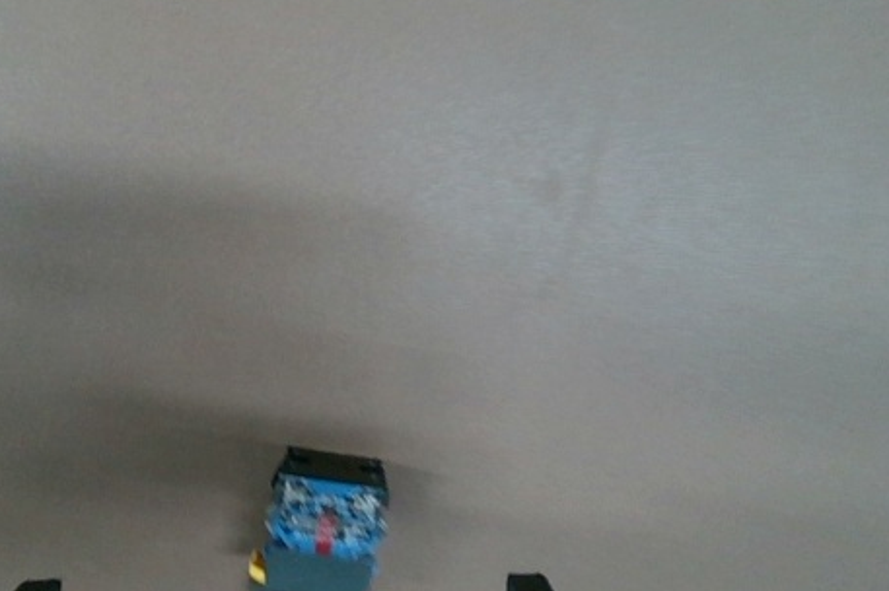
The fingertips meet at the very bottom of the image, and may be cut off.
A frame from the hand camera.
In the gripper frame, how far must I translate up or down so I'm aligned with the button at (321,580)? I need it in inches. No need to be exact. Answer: down by 1
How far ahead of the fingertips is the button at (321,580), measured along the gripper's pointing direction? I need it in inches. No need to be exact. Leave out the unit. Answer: 2
